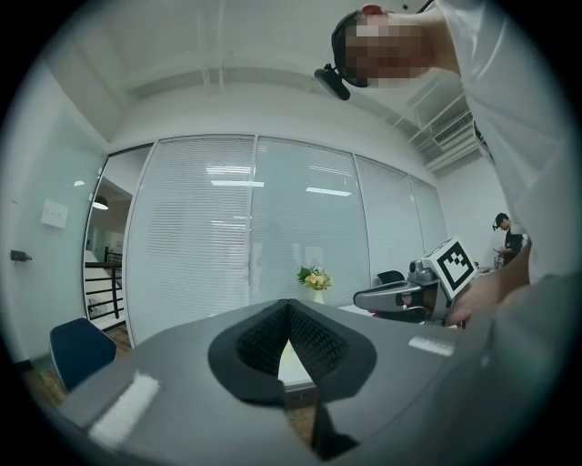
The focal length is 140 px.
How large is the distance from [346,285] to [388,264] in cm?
55.5

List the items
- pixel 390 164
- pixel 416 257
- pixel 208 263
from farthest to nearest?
pixel 390 164, pixel 416 257, pixel 208 263

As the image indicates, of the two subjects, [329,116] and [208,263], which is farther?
[329,116]

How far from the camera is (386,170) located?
1474mm

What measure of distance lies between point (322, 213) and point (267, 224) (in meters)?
0.470

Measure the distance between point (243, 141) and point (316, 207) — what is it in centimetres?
96.1

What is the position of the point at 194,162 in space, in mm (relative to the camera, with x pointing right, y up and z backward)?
(-891, 637, -1016)

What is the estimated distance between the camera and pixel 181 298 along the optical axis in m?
0.798

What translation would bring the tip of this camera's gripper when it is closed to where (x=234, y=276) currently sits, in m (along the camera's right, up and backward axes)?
(-0.425, -0.264, -0.811)

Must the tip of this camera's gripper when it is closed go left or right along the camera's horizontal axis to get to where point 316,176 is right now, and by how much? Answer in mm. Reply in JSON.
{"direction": "right", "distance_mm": 225}

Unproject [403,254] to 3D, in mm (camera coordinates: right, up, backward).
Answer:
(1240, -247, -1275)

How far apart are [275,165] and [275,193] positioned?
0.946 feet

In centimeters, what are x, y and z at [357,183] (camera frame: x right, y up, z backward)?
(68.6, 51.0, -130.6)

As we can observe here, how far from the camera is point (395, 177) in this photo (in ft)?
4.897

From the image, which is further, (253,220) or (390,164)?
(390,164)

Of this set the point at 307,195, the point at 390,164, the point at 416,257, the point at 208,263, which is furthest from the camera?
the point at 390,164

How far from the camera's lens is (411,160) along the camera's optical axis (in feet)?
5.657

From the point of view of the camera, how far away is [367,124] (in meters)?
1.630

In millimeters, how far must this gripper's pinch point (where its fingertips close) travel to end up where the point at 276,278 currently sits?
920

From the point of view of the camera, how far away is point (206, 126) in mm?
1088

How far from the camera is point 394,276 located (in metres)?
1.053

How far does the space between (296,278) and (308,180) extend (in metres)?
0.849

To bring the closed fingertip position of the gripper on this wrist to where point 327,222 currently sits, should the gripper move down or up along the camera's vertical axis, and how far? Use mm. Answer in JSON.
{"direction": "up", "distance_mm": 136}

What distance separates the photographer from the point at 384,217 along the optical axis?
130.0 cm

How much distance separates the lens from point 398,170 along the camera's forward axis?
5.091 ft

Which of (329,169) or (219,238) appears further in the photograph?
(329,169)

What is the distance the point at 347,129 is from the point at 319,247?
1594 millimetres
